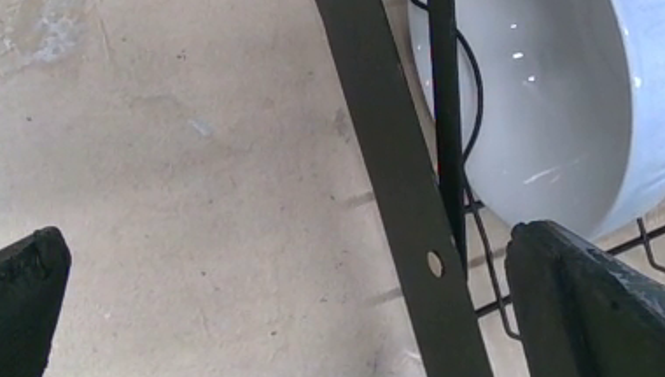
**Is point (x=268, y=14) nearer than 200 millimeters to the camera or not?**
no

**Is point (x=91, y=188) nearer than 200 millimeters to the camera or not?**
no

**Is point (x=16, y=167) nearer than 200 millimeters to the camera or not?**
no

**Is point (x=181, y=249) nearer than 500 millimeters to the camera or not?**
yes

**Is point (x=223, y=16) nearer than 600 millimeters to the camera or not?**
yes

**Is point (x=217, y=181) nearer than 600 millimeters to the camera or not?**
yes

